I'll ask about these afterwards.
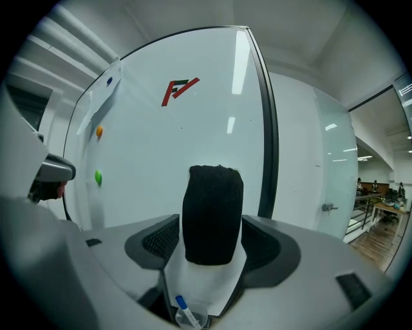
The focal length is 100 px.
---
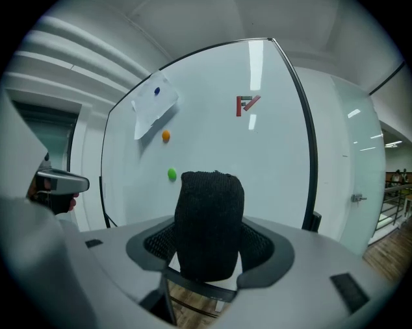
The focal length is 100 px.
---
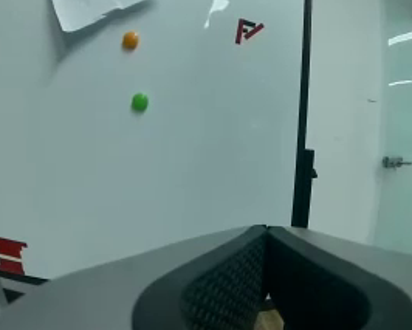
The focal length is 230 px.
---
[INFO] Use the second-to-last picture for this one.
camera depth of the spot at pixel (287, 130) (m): 0.165
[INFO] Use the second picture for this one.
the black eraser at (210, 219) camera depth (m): 0.074
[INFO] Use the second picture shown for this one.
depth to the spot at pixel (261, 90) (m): 0.186
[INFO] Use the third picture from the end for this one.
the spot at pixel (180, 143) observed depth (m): 0.130
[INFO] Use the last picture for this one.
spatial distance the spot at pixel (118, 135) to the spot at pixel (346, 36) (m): 1.444
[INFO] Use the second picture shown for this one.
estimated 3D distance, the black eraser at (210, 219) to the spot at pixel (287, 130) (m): 0.224
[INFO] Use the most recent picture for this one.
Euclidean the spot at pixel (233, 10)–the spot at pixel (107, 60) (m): 0.272
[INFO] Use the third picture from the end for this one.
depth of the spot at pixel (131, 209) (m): 0.139
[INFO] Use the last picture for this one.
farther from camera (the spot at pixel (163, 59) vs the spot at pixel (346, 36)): spot at pixel (346, 36)
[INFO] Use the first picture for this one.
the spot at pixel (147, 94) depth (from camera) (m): 0.148
